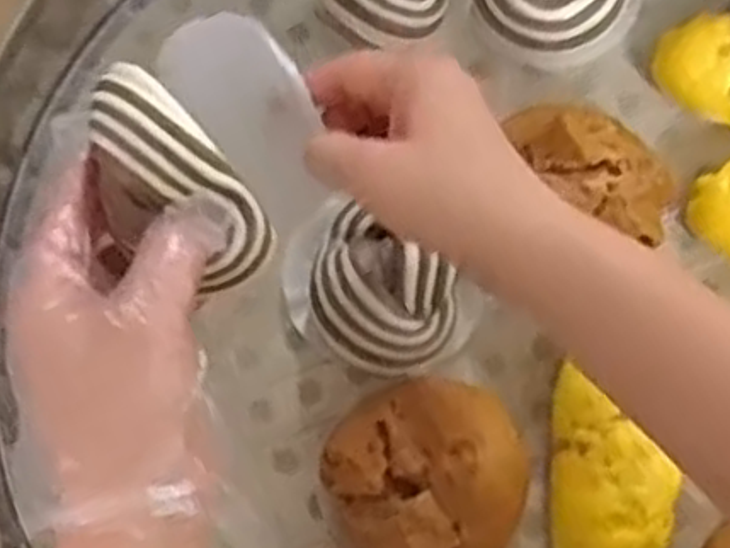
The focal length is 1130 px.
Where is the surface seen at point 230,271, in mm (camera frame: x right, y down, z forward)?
(-49, -1, 411)

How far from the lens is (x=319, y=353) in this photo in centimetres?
55.6

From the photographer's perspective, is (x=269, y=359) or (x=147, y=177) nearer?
(x=147, y=177)

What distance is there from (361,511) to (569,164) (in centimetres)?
18.3

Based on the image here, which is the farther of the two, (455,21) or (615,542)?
(455,21)

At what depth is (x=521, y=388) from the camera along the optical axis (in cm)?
55.6

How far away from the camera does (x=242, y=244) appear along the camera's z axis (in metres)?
0.411

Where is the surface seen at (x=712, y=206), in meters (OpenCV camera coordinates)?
(0.168, -0.033, 0.546)

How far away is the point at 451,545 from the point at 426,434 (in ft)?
0.160

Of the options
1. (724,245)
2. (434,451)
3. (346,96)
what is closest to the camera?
(346,96)

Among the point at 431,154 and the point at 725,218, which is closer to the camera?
the point at 431,154

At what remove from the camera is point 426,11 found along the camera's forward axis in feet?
1.807

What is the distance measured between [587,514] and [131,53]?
31.1cm

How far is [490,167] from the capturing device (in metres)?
0.406

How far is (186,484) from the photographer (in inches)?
14.06

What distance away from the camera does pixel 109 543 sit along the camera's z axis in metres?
0.359

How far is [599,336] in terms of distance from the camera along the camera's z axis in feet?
1.313

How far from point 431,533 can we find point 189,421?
168 millimetres

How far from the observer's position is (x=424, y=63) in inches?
16.32

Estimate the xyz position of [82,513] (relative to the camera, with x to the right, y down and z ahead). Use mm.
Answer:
(-90, 76, 364)

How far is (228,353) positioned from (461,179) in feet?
0.631

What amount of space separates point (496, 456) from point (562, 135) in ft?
0.485

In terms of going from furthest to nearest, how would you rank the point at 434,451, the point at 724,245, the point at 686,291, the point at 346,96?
1. the point at 724,245
2. the point at 434,451
3. the point at 346,96
4. the point at 686,291
